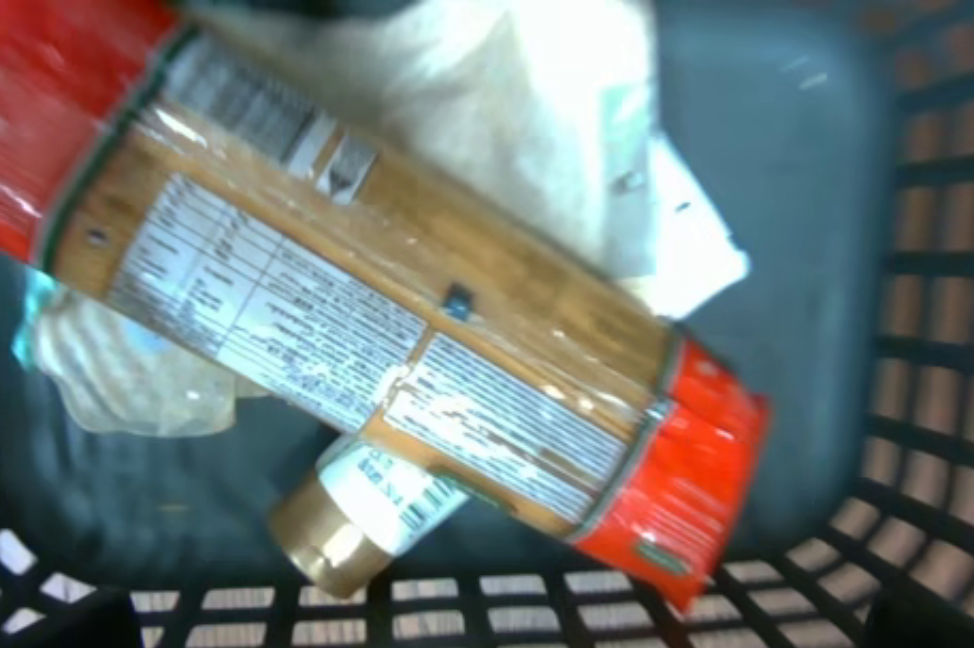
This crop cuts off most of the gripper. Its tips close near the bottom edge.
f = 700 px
I need the offset from my fingertips to the packet at (382, 320) along my own left/right, up/down and forward/back axes.
(A) right by 1.2 inches / up by 0.1 inches / forward by 4.5 inches
(B) left by 1.2 inches / up by 0.1 inches / forward by 4.5 inches

(B) left by 1.2 inches / up by 0.1 inches / forward by 4.5 inches

Along the approach vector, what's the offset from the TCP to the white bag at (508, 96)?
(A) 4.1 inches
(B) 7.6 inches

(B) 7.6 inches

lateral/vertical alignment correction for the white bag at (508, 96)
(A) right by 0.3 inches / down by 2.2 inches
(B) right by 0.3 inches / up by 2.2 inches

(B) right by 0.3 inches / up by 2.2 inches

How far is it, along the gripper's heading, from the fingertips to the small bottle at (363, 512)?
(A) 4.9 inches
(B) 10.8 inches

(A) 4.9 inches

can u tell if the small bottle at (363, 512) is left or right of gripper
(A) right
(B) left

(B) left

